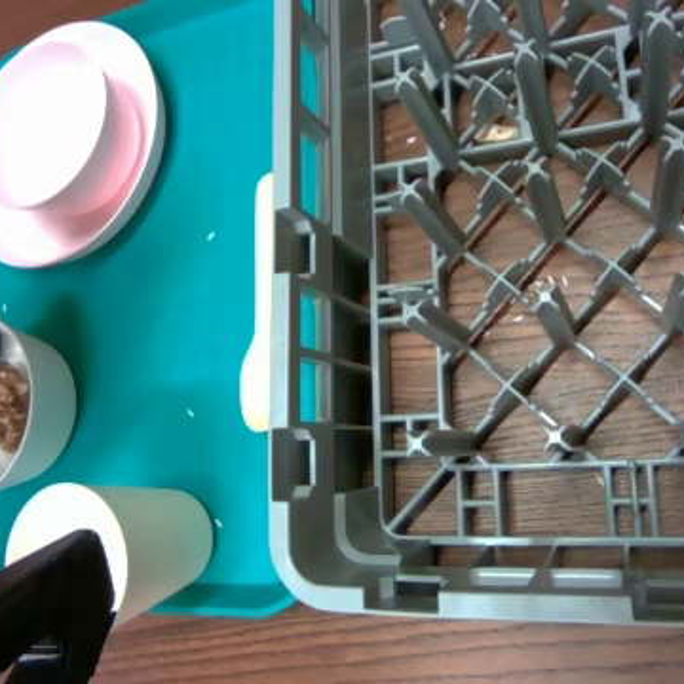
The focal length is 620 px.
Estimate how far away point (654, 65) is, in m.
0.261
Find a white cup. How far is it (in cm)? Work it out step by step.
Location: (151, 523)
Opposite edges: (37, 495), (192, 581)
Span in pixels = √((192 − 37)² + (581 − 495)²) = 177 px
Physical span ≈ 9.4 cm
Distance from the camera = focal length × physical span / span in pixels = 620 × 9.4 / 177 = 32.9 cm
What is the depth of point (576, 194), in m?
0.325
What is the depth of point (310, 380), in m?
0.300
